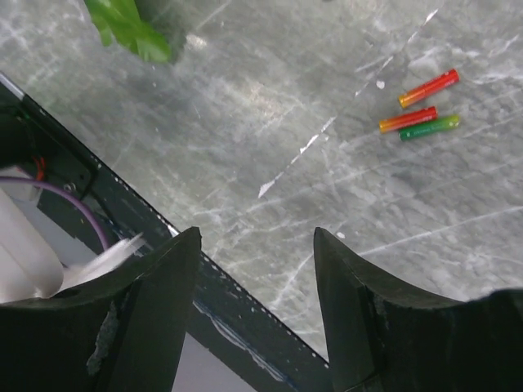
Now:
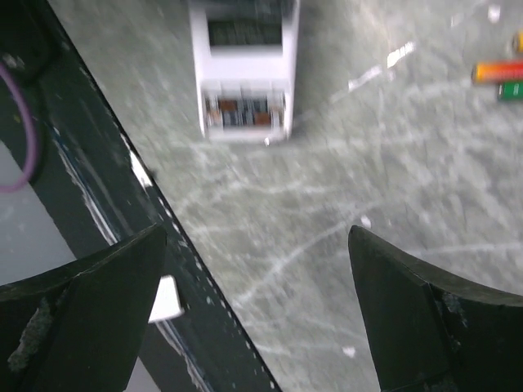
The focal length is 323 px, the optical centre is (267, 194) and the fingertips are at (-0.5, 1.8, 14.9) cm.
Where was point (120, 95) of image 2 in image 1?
[147, 189]
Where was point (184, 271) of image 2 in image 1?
[229, 294]
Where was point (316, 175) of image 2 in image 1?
[298, 213]
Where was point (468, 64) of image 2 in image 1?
[375, 120]
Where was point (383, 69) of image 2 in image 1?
[320, 135]
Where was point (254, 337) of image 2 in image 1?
[291, 326]
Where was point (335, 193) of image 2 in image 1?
[314, 222]
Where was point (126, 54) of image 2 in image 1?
[142, 161]
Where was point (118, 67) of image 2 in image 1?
[139, 171]
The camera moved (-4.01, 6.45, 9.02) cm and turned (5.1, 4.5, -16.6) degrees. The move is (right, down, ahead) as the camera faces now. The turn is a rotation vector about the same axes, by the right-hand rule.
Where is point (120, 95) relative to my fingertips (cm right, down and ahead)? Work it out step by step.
In image 1: (147, 189)
Lens distortion: small
With the camera's turn undone = (147, 189) rotated by (-5.1, -4.5, 16.6) degrees = (120, 179)
Shift in y = 179 − 95 = 84 px
Pixels from centre = 179 − 194 = -15 px
Depth = (focal length × move down − pixels from centre × move ahead) / shift = (323 × 6.45 − (-15) × 9.02) / 84 = (2083.35 − (-135.3)) / 84 = 2218.65 / 84 = 26.4 cm
Right of the camera = (x − centre x) × depth / focal length = (120 − 267) × 26.4 / 323 = -12.0 cm
Down from the camera = (y − centre y) × depth / focal length = (95 − 194) × 26.4 / 323 = -8.1 cm
From the fingertips = (right, down, depth) − fingertips = (-12.0, -8.1, 26.4) − (-0.5, 1.8, 14.9) = (-11.5, -9.9, 11.5) cm
If I closed now, would that point be between the fingertips? no
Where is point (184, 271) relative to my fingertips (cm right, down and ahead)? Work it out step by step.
In image 1: (229, 294)
Lens distortion: small
With the camera's turn undone = (229, 294) rotated by (-5.1, -4.5, 16.6) degrees = (169, 308)
Shift in y = 308 − 271 = 37 px
Pixels from centre = 308 − 194 = 114 px
Depth = (focal length × move down − pixels from centre × move ahead) / shift = (323 × 6.45 − 114 × 9.02) / 37 = (2083.35 − 1028.28) / 37 = 1055.07 / 37 = 28.5 cm
Right of the camera = (x − centre x) × depth / focal length = (184 − 267) × 28.5 / 323 = -7.3 cm
Down from the camera = (y − centre y) × depth / focal length = (271 − 194) × 28.5 / 323 = 6.8 cm
From the fingertips = (right, down, depth) − fingertips = (-7.3, 6.8, 28.5) − (-0.5, 1.8, 14.9) = (-6.8, 5.0, 13.6) cm
If I closed now, would that point be between the fingertips? no
